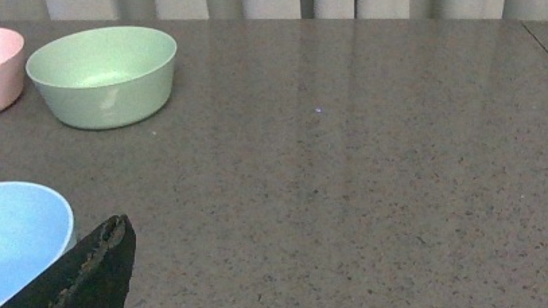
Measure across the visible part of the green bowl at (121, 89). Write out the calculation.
True size: about 11.1 cm
Opposite edges: (31, 78), (171, 78)
Size in the image = 171 - 31 = 140 px
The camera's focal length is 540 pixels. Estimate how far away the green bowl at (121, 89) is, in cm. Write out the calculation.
Depth = focal length * true size / size in the image = 540 * 11.1 / 140 = 42.8 cm
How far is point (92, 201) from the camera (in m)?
0.350
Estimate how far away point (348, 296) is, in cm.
27.9
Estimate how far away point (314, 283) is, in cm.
28.7
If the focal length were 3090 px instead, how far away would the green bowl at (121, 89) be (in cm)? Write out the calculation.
Depth = focal length * true size / size in the image = 3090 * 11.1 / 140 = 245.0 cm
